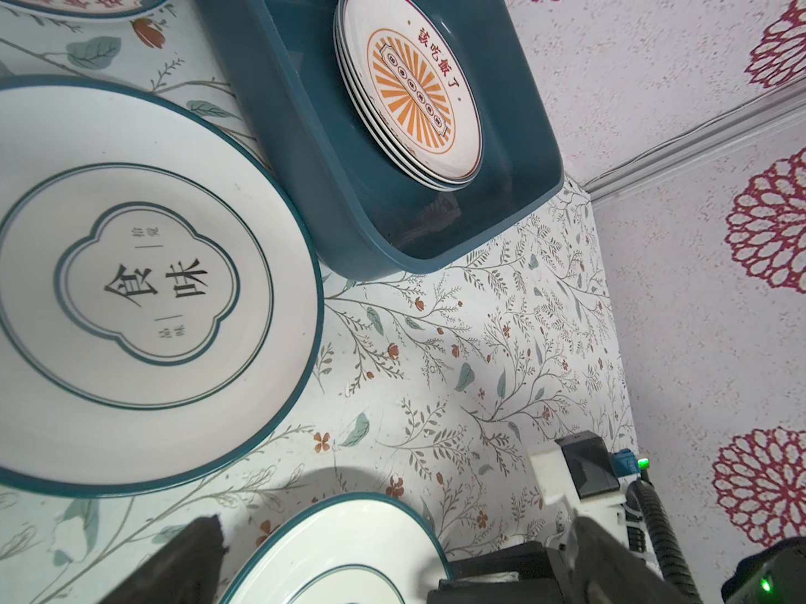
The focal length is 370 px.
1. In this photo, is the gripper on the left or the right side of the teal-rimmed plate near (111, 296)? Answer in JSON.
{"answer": "right"}
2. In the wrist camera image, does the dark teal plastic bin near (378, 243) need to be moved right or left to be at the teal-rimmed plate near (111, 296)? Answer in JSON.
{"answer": "left"}
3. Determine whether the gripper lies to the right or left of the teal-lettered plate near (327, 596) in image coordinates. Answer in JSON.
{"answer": "right"}
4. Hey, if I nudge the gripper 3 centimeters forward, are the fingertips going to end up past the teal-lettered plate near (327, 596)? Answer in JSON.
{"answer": false}
